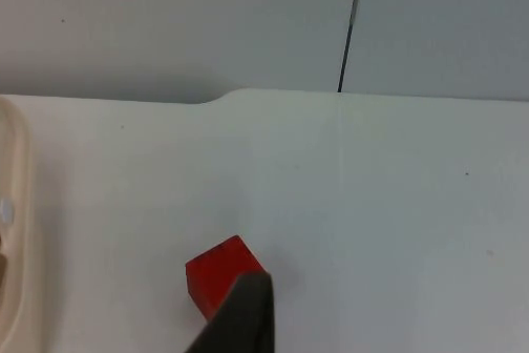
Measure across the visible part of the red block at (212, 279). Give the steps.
True span ≈ 6.4 cm
Edge pixels: (191, 296), (250, 251)
Apparent span = √((250 - 191)² + (296 - 251)²) = 74 px
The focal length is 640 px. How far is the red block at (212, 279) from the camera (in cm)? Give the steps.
Distance from the camera = focal length × true span / apparent span = 640 × 6.4 / 74 = 55.4 cm
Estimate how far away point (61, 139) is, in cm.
65.5
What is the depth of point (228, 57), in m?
0.69
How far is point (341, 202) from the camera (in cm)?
62.9
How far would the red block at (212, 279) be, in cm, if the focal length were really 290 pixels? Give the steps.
Distance from the camera = focal length × true span / apparent span = 290 × 6.4 / 74 = 25.1 cm
